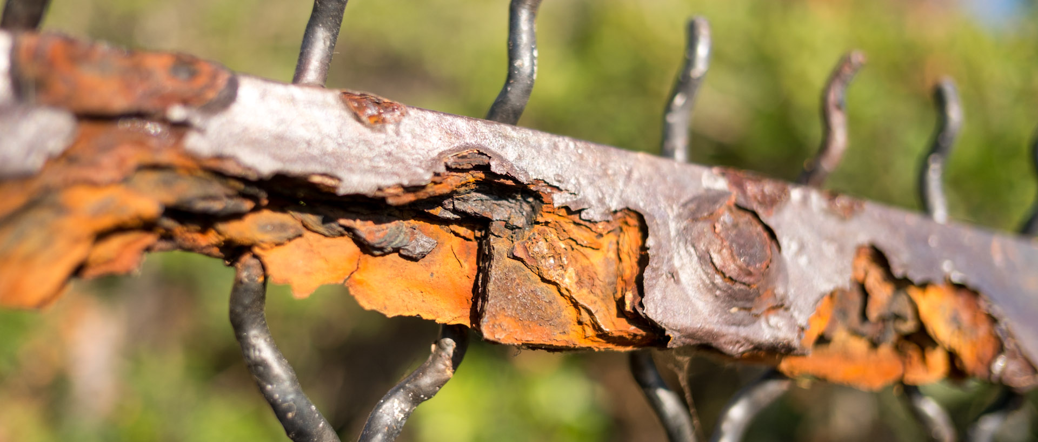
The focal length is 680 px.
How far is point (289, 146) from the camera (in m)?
0.051
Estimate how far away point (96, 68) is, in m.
0.046
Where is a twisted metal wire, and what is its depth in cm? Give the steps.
Location: (686, 90)
Endpoints: (671, 157), (703, 18)
Size in pixels = √((703 − 671)² + (157 − 18)²) = 143 px
Actual size ≈ 1.8 cm
Depth = focal length × actual size ÷ size in pixels = 680 × 1.8 ÷ 143 = 8.6 cm
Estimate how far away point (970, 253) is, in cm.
8.9
